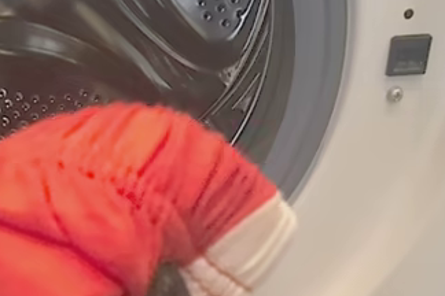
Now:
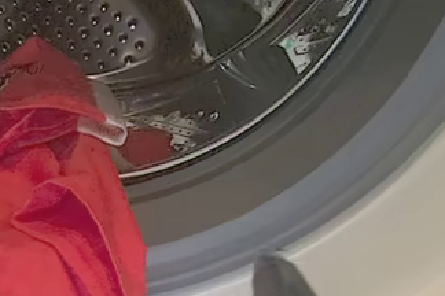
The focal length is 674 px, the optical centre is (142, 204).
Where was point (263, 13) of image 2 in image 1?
[226, 81]
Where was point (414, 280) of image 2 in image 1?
[329, 272]
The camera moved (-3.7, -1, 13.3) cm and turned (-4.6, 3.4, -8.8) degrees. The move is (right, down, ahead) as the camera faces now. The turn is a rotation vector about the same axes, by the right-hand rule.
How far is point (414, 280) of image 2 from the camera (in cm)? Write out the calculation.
In image 1: (329, 272)
Lens distortion: small
Without the rotation = (329, 272) rotated by (4.6, -3.4, 8.8) degrees = (277, 241)
Shift in x = 277 - 414 = -137 px
Pixels from centre = 277 - 142 = 135 px
Depth = (focal length * move right - pixels from centre * move ahead) / shift = (674 * (-3.7) - 135 * 13.3) / (-137) = (-2493.8 - 1795.5) / (-137) = -4289.3 / (-137) = 31.3 cm
